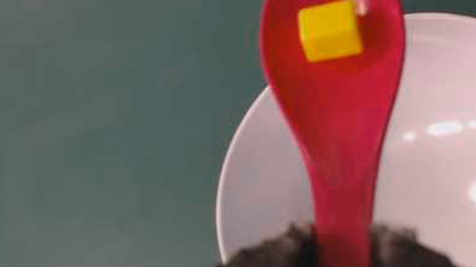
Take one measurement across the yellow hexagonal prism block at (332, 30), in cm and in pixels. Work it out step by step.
Real span ~ 1.3 cm
Endpoints: (299, 37), (358, 25)
Span in pixels = sqrt((358 - 299)**2 + (37 - 25)**2) = 60 px
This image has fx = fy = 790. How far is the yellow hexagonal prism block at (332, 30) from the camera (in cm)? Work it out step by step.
Distance from the camera = focal length * real span / span in pixels = 790 * 1.3 / 60 = 17.1 cm
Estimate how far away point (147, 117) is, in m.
0.43
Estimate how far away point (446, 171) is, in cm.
36.3
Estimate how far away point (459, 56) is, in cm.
33.9
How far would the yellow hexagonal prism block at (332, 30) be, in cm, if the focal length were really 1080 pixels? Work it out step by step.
Distance from the camera = focal length * real span / span in pixels = 1080 * 1.3 / 60 = 23.4 cm
